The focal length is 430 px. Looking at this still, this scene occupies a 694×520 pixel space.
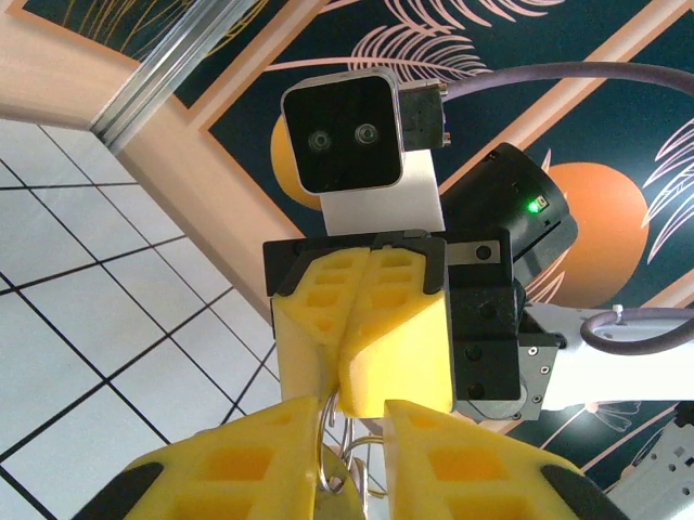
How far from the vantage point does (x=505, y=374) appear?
0.539ft

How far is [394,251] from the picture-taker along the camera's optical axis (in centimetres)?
14.6

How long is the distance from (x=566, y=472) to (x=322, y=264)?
0.097 m

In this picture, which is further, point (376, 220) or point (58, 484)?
point (58, 484)

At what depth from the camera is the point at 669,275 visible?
64.9cm

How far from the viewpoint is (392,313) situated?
11.0 cm

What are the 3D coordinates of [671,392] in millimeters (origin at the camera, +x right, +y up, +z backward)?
(219, -88, -285)

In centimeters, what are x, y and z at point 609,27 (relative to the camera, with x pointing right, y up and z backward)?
(36.6, 32.5, -58.7)

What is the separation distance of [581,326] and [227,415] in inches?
12.90

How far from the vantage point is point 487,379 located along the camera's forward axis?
0.166 m

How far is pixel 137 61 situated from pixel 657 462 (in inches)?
30.38

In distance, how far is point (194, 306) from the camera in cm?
51.2

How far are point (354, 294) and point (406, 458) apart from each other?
6.2 centimetres

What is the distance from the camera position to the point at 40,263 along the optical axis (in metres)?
0.367

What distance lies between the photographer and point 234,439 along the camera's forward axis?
0.237 feet

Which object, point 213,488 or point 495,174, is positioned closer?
point 213,488

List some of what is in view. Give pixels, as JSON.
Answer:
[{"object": "keyring", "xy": [347, 459]}]

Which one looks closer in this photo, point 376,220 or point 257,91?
point 376,220
